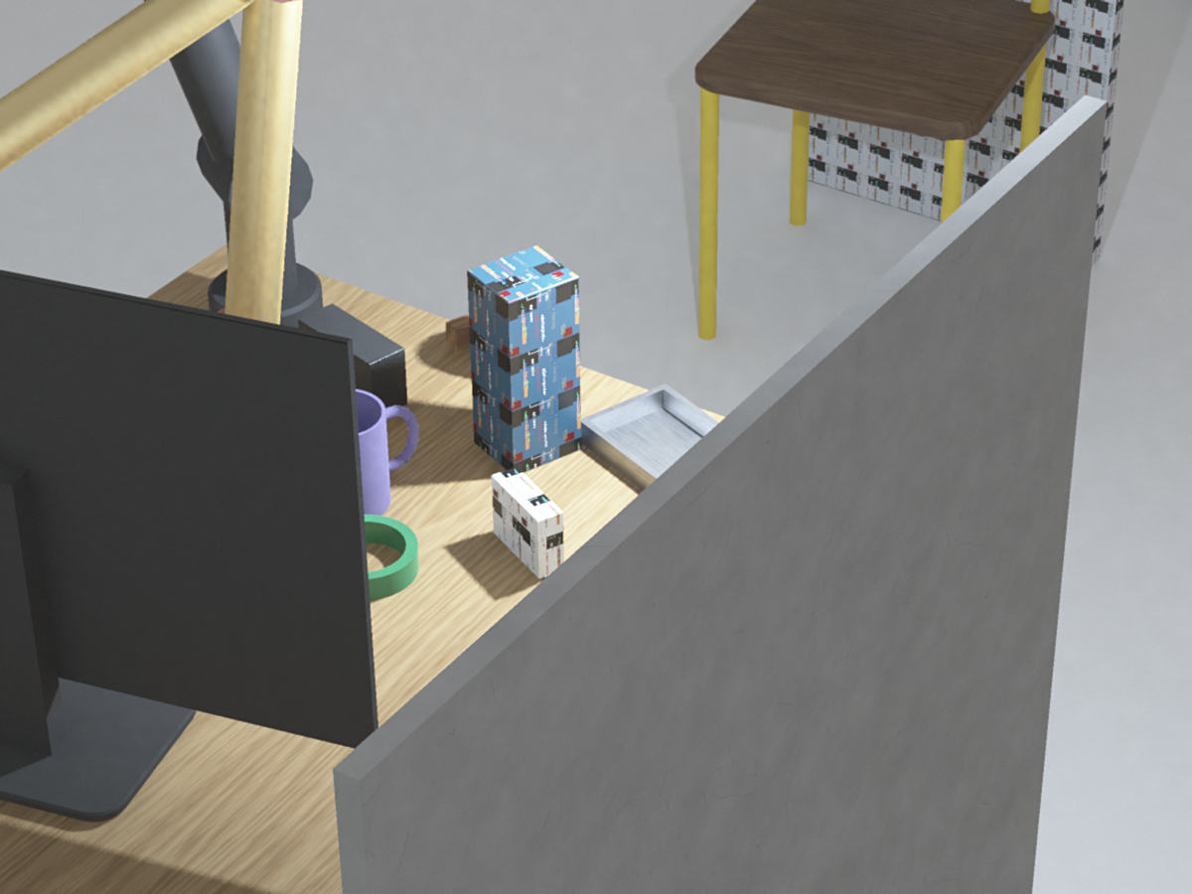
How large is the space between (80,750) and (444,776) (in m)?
0.681

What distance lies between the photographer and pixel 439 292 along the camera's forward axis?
15.727 feet

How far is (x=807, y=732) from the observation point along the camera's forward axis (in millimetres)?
2359

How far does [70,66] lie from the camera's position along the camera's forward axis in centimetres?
256.5

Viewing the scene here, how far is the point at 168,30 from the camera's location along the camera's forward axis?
2.568 m

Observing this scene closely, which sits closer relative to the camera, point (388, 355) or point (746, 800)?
point (746, 800)

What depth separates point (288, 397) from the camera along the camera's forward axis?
2.205 metres

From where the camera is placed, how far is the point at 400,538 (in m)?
2.701

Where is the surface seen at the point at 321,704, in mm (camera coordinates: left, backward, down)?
(215, -2365, 202)

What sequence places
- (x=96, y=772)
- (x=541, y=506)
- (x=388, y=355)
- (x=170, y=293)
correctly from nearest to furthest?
(x=96, y=772) < (x=541, y=506) < (x=388, y=355) < (x=170, y=293)

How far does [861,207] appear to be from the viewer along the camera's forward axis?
500.1 centimetres

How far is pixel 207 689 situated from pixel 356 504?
0.850 feet

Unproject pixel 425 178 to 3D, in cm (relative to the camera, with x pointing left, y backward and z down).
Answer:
(28.7, -509.8, -45.3)

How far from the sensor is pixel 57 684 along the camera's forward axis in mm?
2455

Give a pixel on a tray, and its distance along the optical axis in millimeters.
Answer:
(646, 433), 2859 millimeters

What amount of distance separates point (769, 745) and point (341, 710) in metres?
0.337

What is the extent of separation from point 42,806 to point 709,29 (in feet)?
11.014

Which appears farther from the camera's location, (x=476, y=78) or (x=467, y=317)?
(x=476, y=78)
